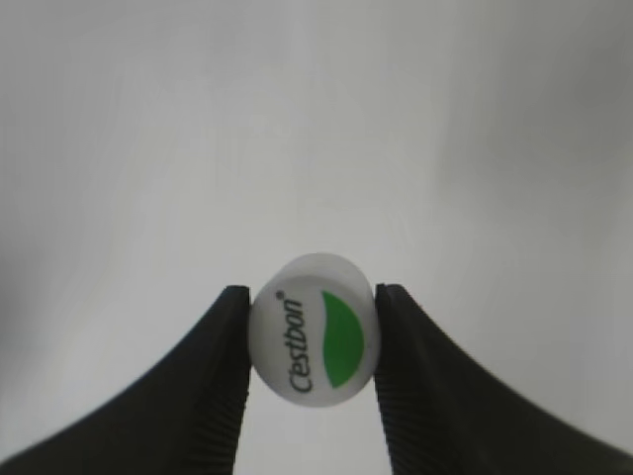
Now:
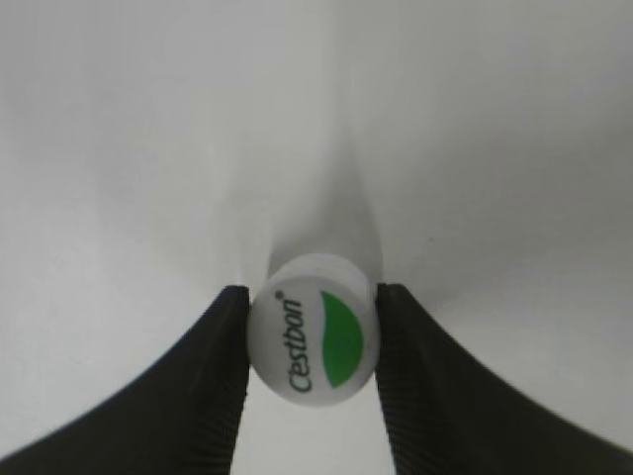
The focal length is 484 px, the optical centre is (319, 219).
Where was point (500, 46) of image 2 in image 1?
[483, 52]
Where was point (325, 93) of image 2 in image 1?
[370, 79]
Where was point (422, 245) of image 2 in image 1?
[429, 182]
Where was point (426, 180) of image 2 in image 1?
[433, 138]
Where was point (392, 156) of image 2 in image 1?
[411, 121]
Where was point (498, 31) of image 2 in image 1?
[482, 42]
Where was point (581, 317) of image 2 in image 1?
[533, 233]
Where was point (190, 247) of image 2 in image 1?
[273, 181]
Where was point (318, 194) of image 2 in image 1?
[362, 145]
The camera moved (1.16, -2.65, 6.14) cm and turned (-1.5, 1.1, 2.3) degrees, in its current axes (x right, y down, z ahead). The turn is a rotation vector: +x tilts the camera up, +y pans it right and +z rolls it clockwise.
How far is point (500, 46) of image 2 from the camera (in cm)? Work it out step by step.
Match in image 1: (483, 52)
Lens distortion: small
Without the rotation = (483, 52) rotated by (1.5, -1.1, -2.3) degrees = (467, 32)
Parallax in x = 467 - 500 = -33 px
Pixels from centre = 467 - 319 = 148 px
Depth = (focal length × move right - pixels from centre × move ahead) / parallax = (484 × 1.16 - 148 × 6.14) / (-33) = (561.44 - 908.72) / (-33) = -347.28 / (-33) = 10.5 cm
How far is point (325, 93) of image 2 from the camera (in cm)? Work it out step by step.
Match in image 1: (370, 79)
Lens distortion: small
Without the rotation = (370, 79) rotated by (1.5, -1.1, -2.3) degrees = (355, 64)
Parallax in x = 355 - 325 = 30 px
Pixels from centre = 355 - 319 = 36 px
Depth = (focal length × move right - pixels from centre × move ahead) / parallax = (484 × 1.16 - 36 × 6.14) / 30 = (561.44 - 221.04) / 30 = 340.4 / 30 = 11.3 cm
